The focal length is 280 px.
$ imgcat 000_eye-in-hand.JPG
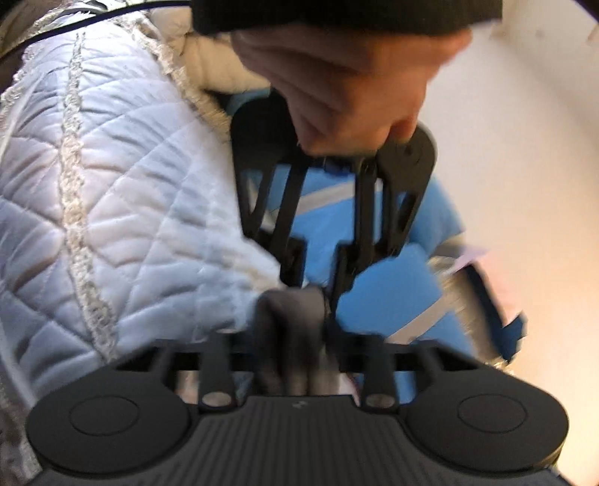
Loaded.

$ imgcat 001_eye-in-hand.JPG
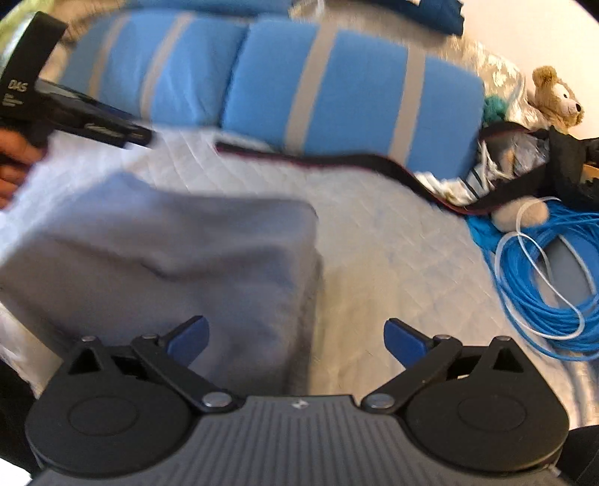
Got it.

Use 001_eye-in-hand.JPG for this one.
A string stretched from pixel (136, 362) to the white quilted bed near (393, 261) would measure 0.314 m.
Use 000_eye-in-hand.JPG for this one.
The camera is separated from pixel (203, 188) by 0.310 m.
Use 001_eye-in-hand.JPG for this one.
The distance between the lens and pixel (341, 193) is 0.459 m.
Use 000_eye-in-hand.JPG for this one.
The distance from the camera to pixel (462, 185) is 0.971 m.
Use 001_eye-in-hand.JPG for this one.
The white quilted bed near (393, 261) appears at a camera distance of 0.336 m.
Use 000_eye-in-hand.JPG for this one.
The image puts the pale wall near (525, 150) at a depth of 0.879 m.
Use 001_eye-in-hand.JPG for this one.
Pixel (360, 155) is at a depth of 0.526 m.
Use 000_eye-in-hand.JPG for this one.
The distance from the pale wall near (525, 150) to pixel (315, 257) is 1.125 m.
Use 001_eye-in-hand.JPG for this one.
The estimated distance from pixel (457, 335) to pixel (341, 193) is 0.293 m.
